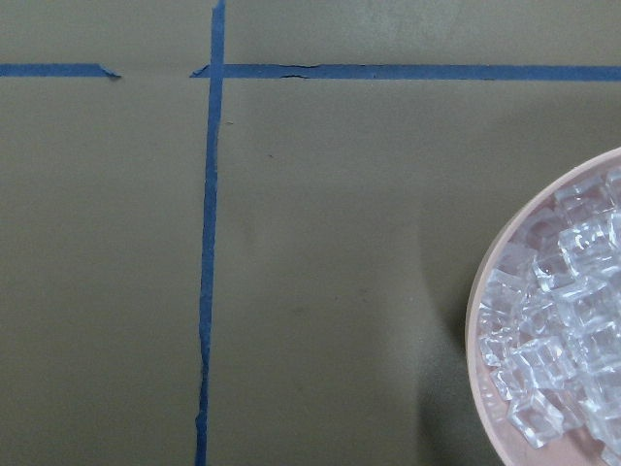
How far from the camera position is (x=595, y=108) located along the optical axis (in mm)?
300

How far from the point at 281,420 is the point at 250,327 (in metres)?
0.072

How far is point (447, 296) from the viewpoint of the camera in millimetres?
314

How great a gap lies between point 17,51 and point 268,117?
20.4 cm

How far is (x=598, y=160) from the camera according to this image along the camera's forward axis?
210 millimetres

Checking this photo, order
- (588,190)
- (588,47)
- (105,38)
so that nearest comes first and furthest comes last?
1. (588,190)
2. (588,47)
3. (105,38)

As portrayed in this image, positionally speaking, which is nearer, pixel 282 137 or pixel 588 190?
pixel 588 190

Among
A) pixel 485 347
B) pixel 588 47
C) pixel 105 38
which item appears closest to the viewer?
pixel 485 347

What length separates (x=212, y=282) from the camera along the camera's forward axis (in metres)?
0.333

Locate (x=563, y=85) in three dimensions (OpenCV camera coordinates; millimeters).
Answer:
(169, -98, 302)

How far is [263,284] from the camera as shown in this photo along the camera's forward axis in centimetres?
32.9

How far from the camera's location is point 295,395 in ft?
1.079

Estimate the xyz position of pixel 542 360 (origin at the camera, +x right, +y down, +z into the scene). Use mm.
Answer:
(134, 75, 260)

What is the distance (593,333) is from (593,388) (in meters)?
0.032

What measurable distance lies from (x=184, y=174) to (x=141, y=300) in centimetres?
10.1

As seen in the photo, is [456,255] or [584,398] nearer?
[584,398]

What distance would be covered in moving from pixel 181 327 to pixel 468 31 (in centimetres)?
29.4

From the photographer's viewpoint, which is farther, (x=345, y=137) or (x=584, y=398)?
(x=345, y=137)

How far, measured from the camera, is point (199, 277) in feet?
1.095

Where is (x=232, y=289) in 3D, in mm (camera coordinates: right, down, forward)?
(-59, 43, 332)

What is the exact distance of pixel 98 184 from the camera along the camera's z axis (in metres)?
0.340

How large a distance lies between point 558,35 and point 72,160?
35.9cm

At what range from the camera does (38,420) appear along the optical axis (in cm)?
35.2
